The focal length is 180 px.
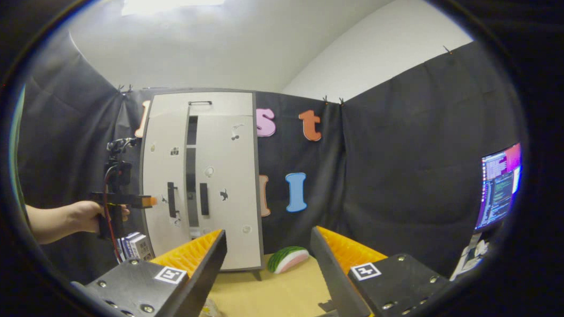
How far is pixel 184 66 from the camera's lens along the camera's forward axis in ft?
5.661

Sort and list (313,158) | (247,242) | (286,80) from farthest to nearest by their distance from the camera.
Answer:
1. (286,80)
2. (313,158)
3. (247,242)

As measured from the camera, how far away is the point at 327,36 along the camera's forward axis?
1.574 m

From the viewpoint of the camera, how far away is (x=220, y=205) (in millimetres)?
621

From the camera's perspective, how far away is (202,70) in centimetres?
194.1

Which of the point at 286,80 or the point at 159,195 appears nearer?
the point at 159,195

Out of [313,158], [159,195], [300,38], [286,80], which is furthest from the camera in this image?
[286,80]

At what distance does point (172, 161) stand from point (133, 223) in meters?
0.634

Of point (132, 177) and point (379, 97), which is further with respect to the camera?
point (379, 97)

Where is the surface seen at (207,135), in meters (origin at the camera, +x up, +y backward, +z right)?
(0.108, -0.653, -0.307)

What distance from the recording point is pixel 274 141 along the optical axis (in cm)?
119.0

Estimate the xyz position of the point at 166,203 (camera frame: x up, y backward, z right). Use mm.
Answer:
(-196, -516, -428)

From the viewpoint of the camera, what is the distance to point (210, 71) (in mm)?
2013

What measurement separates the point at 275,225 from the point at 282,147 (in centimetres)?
63.5

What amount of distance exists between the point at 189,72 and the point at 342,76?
202.9cm

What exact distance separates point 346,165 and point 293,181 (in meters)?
0.503

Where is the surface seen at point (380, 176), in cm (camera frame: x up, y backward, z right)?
(-13.8, -104.9, 69.2)

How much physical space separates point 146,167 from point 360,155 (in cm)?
136.6

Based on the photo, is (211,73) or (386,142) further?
(211,73)

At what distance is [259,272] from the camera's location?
30.93 inches

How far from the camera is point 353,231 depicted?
3.826 ft

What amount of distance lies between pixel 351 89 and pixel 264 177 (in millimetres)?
1232

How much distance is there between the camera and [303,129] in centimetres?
128.7
